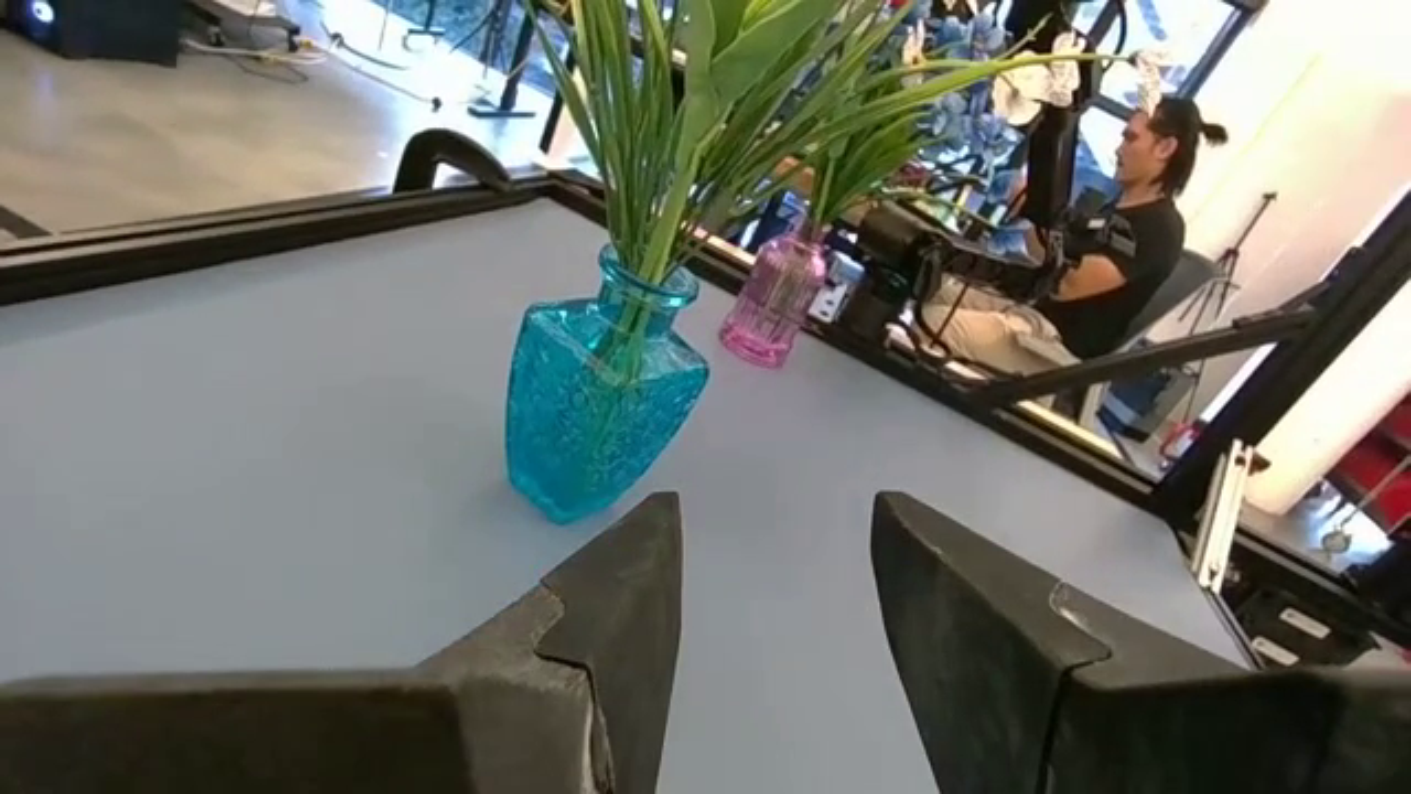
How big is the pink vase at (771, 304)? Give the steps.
Actual span ≈ 11.0 cm
Endpoints: (745, 357), (806, 237)
Span in pixels = √((806 - 745)² + (357 - 237)²) = 135 px
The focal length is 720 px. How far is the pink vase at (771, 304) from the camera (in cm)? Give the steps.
Depth = focal length · actual span / span in pixels = 720 · 11.0 / 135 = 58.7 cm
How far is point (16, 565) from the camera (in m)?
0.223
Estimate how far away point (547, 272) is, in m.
0.598
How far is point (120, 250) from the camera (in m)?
0.349
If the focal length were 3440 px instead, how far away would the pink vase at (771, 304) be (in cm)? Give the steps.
Depth = focal length · actual span / span in pixels = 3440 · 11.0 / 135 = 280.3 cm
